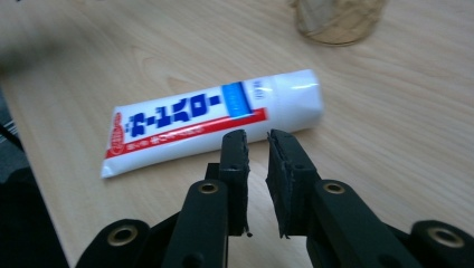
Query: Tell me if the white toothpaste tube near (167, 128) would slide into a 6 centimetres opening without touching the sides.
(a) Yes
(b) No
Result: (a)
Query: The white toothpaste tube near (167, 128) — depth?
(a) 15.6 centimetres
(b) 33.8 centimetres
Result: (a)
